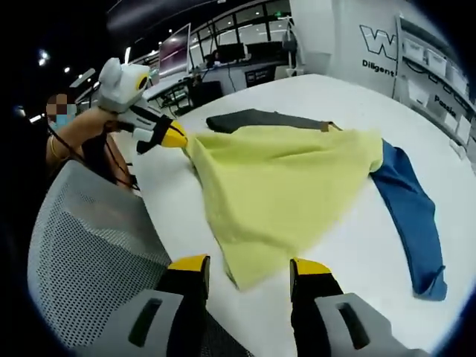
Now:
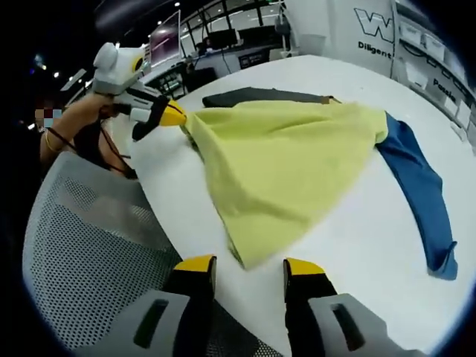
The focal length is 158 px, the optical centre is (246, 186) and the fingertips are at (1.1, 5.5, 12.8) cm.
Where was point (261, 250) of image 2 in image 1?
[255, 274]
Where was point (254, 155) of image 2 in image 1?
[251, 184]
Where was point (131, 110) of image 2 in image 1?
[134, 129]
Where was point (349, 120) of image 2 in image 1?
[346, 149]
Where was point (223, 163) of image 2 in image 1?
[220, 191]
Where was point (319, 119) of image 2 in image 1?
[317, 148]
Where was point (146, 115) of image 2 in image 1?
[148, 136]
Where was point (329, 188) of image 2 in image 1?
[320, 218]
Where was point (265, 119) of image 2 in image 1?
[264, 146]
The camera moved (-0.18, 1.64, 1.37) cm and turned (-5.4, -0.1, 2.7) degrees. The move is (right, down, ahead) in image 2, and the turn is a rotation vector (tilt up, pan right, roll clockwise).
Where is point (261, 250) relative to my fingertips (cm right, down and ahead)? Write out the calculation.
Same point in image 1: (255, 274)
Lens distortion: too large to triangulate
Estimated depth ≈ 13.4 cm
Right of the camera ≈ 1.4 cm
Down from the camera ≈ 5.9 cm
From the fingertips = (right, down, depth) - fingertips = (1.4, 5.9, 13.4) - (1.1, 5.5, 12.8) = (0.3, 0.4, 0.6) cm
Between the fingers? maybe
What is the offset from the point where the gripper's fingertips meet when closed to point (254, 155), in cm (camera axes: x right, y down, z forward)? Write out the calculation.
Same point in image 1: (251, 184)
Lens distortion: small
Corrected for the turn = (251, 184) rotated by (5.4, 0.1, -2.7) degrees = (251, 169)
Parallax in y = 169 - 155 = 14 px
Pixels from centre = 169 - 186 = -17 px
Depth = (focal length · move down - pixels from centre · move ahead) / parallax = (158 · 1.64 - (-17) · 1.37) / 14 = (259.12 - (-23.29)) / 14 = 282.41 / 14 = 20.2 cm
Right of the camera = (x - centre x) · depth / focal length = (254 - 246) · 20.2 / 158 = 1.0 cm
Down from the camera = (y - centre y) · depth / focal length = (155 - 186) · 20.2 / 158 = -4.0 cm
From the fingertips = (right, down, depth) - fingertips = (1.0, -4.0, 20.2) - (1.1, 5.5, 12.8) = (-0.1, -9.5, 7.4) cm
Between the fingers? no
